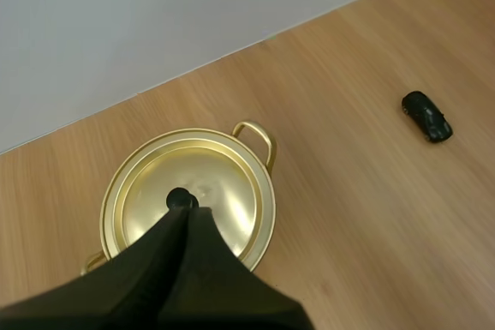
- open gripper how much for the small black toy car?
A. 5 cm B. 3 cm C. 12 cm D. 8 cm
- B
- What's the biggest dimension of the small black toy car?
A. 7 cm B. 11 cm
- A
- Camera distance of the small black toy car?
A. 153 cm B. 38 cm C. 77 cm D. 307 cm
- B
